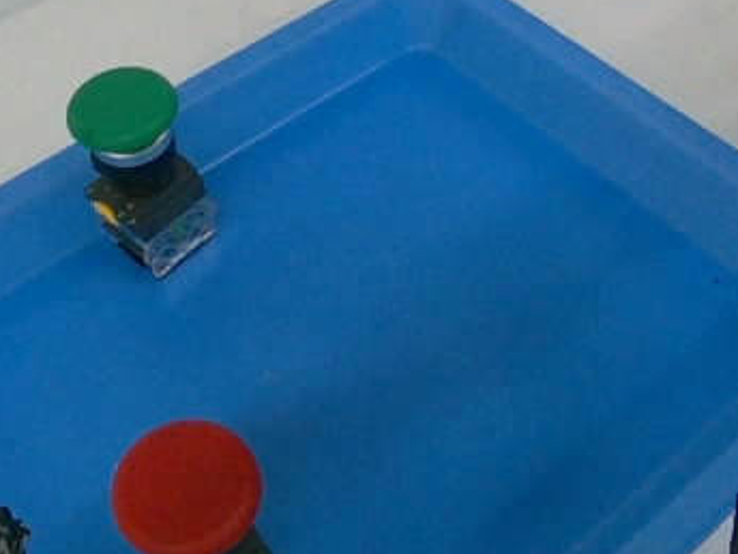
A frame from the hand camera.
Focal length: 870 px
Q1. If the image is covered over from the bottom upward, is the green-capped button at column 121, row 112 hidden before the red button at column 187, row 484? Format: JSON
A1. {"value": "no"}

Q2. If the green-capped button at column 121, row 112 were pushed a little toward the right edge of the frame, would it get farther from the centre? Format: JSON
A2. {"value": "no"}

